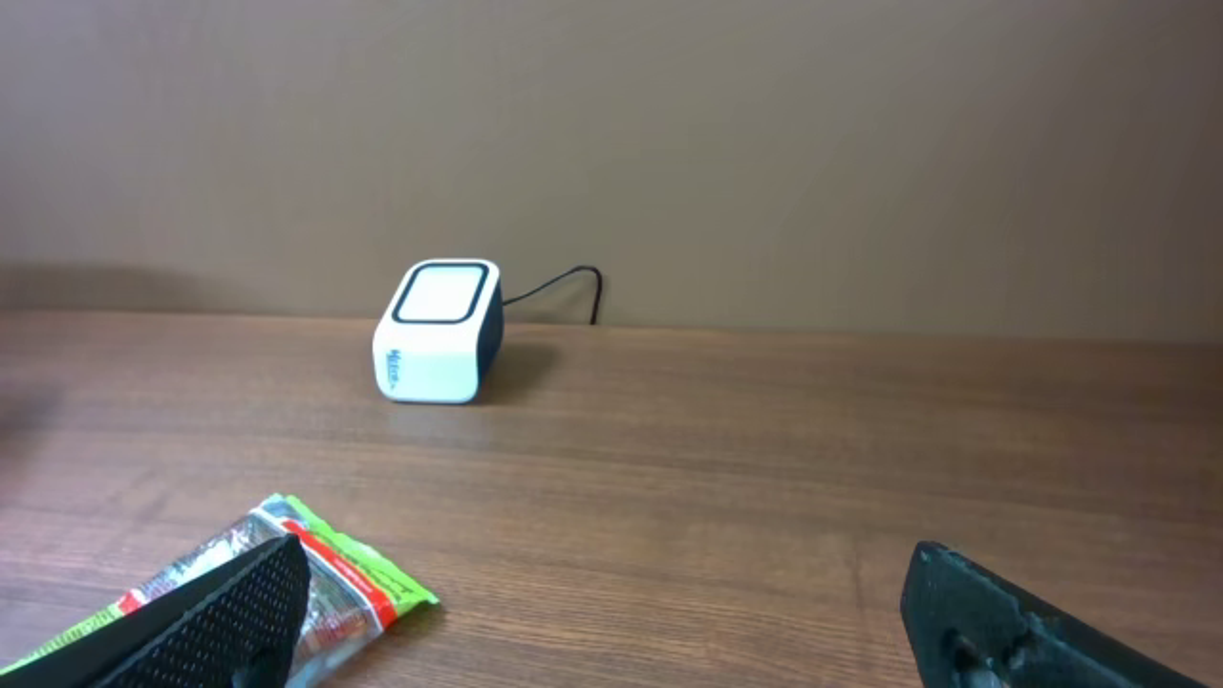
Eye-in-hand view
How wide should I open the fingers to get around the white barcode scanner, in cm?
10.2

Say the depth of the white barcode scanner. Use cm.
49.7

